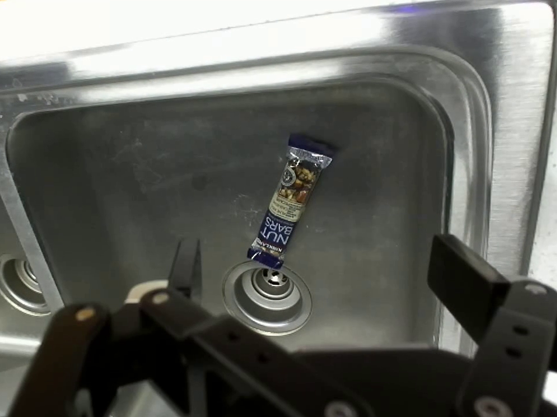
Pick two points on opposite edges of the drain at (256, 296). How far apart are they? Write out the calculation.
Real size ~ 11.3 cm
Edges: (222, 290), (311, 307)
Size in pixels = sqrt((311 - 222)**2 + (307 - 290)**2) = 91 px
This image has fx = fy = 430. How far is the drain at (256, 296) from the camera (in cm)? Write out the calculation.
Distance from the camera = focal length * real size / size in pixels = 430 * 11.3 / 91 = 53.4 cm
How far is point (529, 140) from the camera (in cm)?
25.1
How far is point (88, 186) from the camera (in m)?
0.480
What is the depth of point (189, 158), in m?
0.467
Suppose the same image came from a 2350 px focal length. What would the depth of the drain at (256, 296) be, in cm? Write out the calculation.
Distance from the camera = focal length * real size / size in pixels = 2350 * 11.3 / 91 = 291.8 cm
